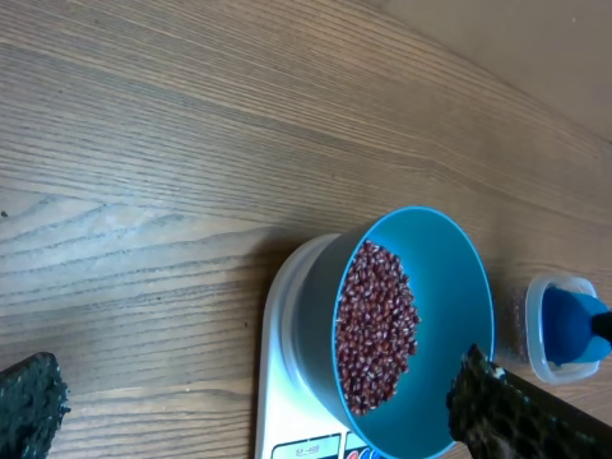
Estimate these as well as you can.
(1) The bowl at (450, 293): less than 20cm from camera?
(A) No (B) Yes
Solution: A
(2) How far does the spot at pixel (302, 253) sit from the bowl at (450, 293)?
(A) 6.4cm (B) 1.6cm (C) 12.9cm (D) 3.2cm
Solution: C
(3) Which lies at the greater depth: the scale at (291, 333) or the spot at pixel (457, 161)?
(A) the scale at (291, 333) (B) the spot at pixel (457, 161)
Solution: B
